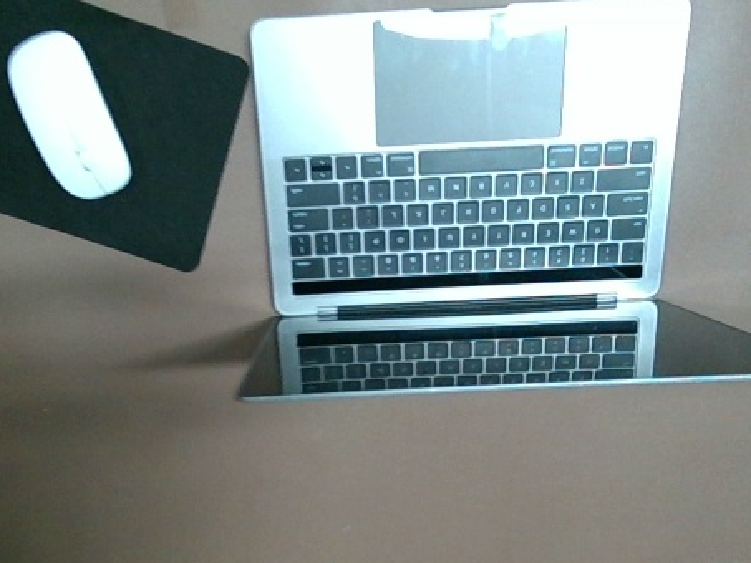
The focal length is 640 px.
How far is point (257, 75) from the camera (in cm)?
45.0
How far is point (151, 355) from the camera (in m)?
0.526
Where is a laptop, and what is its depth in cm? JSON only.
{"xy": [468, 163], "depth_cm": 47.0}
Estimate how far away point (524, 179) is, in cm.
47.3
